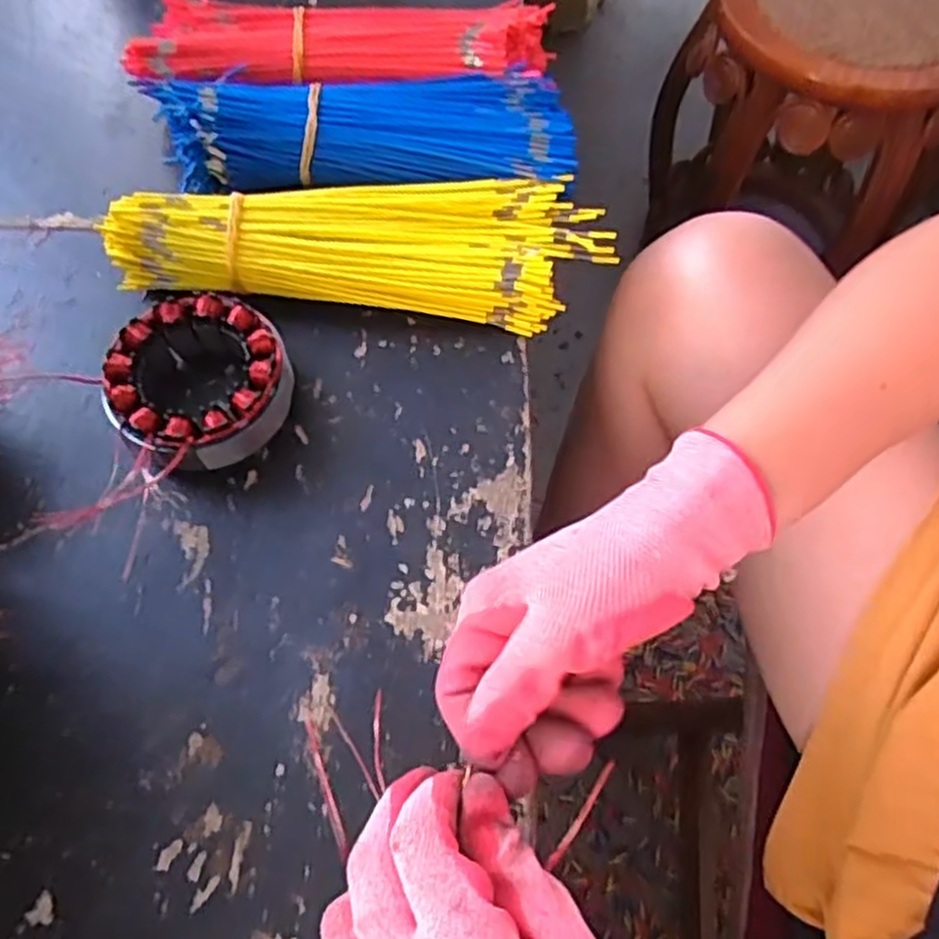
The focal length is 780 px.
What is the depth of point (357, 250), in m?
0.413
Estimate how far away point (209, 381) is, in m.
0.376
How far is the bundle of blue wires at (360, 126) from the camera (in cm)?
47.1
